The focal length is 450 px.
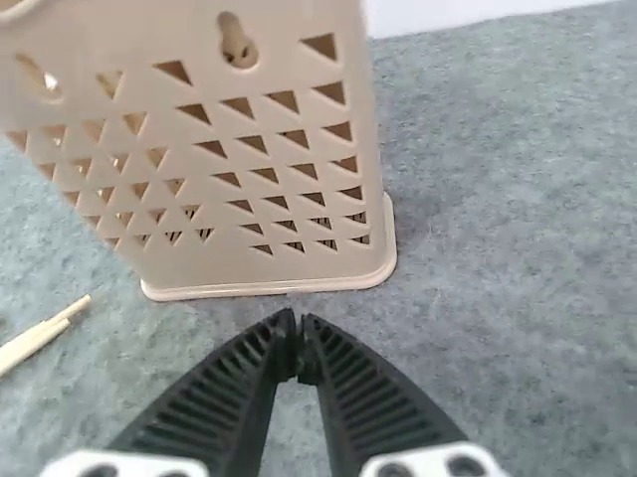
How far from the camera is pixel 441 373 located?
19.2cm

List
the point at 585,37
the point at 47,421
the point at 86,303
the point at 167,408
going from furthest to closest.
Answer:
the point at 585,37 > the point at 86,303 > the point at 47,421 > the point at 167,408

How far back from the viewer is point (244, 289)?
23.3cm

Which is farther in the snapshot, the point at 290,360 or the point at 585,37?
the point at 585,37

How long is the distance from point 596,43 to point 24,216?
1.403ft

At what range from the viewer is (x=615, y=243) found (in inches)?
8.55

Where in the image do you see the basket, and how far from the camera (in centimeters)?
[250,149], 16.4 centimeters

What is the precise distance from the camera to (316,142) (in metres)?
0.161

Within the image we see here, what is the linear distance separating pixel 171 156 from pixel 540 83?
25.7 cm

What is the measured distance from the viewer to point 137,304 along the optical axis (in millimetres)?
246

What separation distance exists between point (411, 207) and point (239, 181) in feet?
0.377

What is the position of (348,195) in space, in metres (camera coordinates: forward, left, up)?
(0.181, -0.008, 0.018)

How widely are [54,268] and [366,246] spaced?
0.654 feet

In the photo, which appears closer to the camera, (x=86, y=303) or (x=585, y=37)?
(x=86, y=303)

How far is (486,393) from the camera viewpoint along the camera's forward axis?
18.4cm

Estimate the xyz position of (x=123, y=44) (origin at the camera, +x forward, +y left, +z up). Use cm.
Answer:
(13.6, 6.2, 5.9)

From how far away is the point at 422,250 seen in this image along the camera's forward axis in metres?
0.235

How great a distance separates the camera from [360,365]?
0.105m
